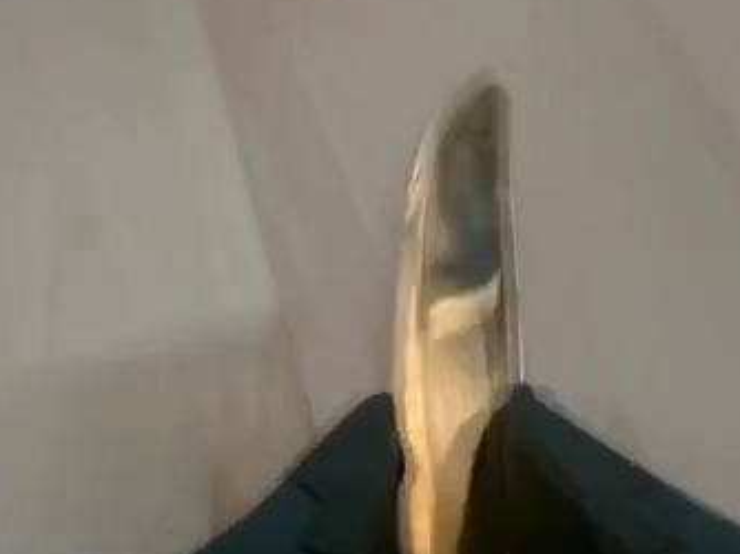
Question: The blade relative to the end effector axis, up/down, as seen from the wrist camera (inches)? Answer in JSON. Use signs: + is down.
Answer: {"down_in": -0.5}

